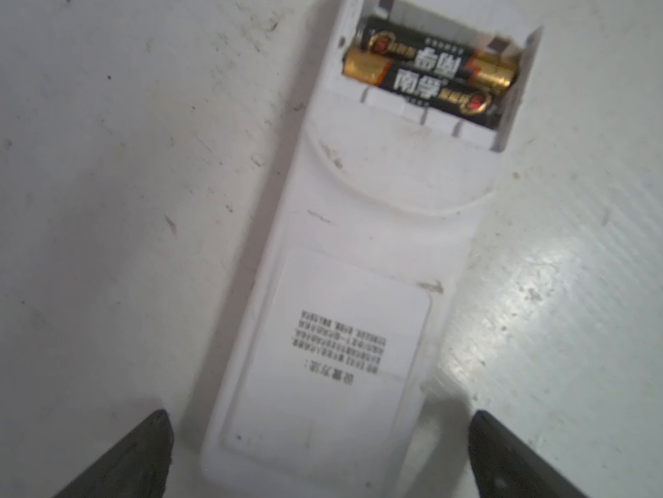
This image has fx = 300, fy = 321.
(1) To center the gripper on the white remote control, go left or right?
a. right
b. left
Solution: a
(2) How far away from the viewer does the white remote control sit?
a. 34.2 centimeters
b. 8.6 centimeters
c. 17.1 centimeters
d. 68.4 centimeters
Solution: b
